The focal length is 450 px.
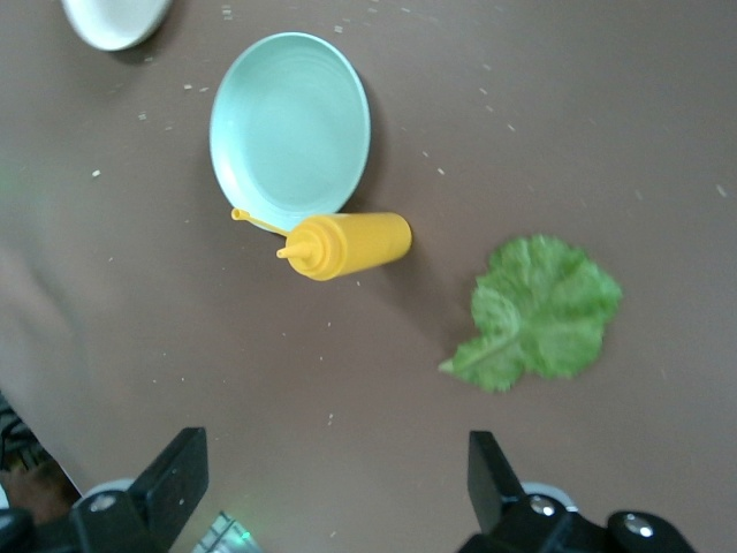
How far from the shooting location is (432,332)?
443 millimetres

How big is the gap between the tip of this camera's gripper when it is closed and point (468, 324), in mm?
283

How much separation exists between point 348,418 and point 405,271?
183 mm

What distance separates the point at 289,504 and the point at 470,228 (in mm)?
408

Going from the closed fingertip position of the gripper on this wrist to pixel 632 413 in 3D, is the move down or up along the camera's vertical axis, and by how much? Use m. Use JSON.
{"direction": "down", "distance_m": 0.054}

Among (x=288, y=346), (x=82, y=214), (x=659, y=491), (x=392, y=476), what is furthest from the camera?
(x=82, y=214)

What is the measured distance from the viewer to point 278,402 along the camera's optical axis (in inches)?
21.33

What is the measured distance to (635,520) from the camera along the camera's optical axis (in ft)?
0.31

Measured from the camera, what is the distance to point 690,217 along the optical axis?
337 millimetres

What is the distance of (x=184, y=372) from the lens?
60.9 cm

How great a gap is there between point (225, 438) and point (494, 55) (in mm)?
546

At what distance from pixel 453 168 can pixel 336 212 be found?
12.9cm

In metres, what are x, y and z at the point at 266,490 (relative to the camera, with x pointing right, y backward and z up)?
(-0.135, -0.570, -0.273)

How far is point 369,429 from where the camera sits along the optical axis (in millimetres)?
490

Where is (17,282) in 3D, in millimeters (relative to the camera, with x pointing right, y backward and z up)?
(-612, -764, -8)

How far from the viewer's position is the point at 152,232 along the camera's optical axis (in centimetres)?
60.0

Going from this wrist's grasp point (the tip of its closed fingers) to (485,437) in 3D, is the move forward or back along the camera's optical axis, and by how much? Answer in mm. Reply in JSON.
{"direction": "back", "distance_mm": 24}

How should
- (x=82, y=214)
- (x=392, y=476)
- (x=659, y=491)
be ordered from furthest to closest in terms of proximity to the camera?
(x=82, y=214) → (x=392, y=476) → (x=659, y=491)

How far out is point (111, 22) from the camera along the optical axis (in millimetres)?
558

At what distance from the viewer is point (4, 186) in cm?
74.3

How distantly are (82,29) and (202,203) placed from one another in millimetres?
277

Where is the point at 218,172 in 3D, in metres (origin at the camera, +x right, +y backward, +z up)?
(-0.172, -0.499, 0.119)

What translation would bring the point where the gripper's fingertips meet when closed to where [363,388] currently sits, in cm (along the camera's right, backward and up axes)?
(0.2, -32.3, -6.1)

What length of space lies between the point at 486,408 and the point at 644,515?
345mm

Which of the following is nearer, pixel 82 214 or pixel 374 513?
pixel 374 513

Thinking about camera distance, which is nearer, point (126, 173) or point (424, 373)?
point (424, 373)

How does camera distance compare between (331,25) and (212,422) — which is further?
(212,422)
